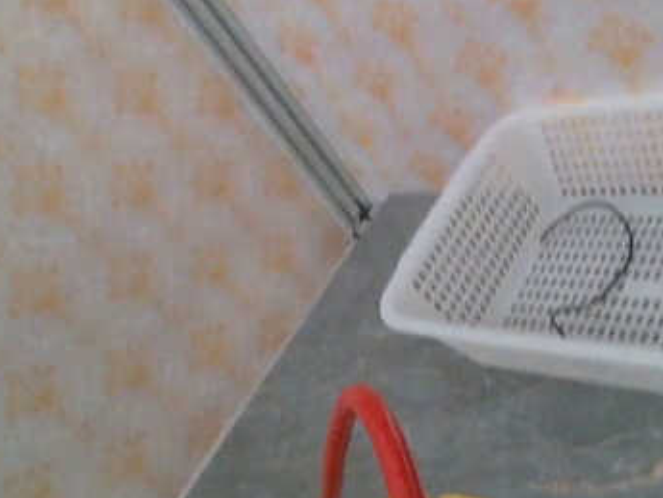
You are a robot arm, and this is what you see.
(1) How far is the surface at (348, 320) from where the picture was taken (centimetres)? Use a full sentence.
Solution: Relative to the camera, the surface at (348, 320) sits at a depth of 80.9 cm.
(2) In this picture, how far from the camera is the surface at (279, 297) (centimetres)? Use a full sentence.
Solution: In camera coordinates, the surface at (279, 297) has a depth of 93.3 cm.
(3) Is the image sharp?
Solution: No, the image is somewhat soft and grainy.
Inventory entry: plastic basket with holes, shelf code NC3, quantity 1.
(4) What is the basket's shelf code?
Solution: The basket's shelf code is NC3.
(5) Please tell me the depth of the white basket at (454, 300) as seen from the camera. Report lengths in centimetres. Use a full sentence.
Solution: The depth of the white basket at (454, 300) is 65.3 cm.
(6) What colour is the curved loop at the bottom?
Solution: Red.
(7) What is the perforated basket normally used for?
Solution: It is normally used for holding or storing small items.
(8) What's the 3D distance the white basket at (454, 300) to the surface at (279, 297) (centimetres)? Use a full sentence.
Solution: As the crow flies, the white basket at (454, 300) to the surface at (279, 297) is 32.7 cm.
